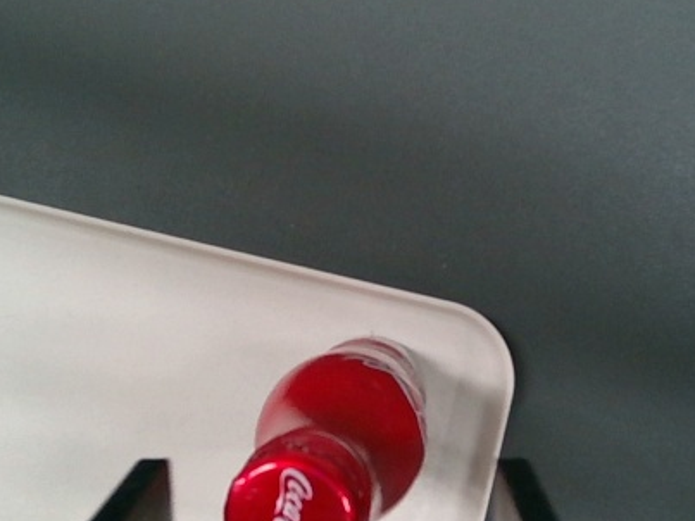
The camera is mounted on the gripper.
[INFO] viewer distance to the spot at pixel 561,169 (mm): 308
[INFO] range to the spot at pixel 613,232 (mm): 304
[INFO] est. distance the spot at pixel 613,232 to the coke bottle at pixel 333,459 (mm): 220
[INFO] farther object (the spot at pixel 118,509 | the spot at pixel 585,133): spot at pixel 585,133
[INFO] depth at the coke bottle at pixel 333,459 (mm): 131
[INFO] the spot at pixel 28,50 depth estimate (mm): 337
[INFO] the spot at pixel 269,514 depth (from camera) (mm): 129
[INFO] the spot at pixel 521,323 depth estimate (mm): 306
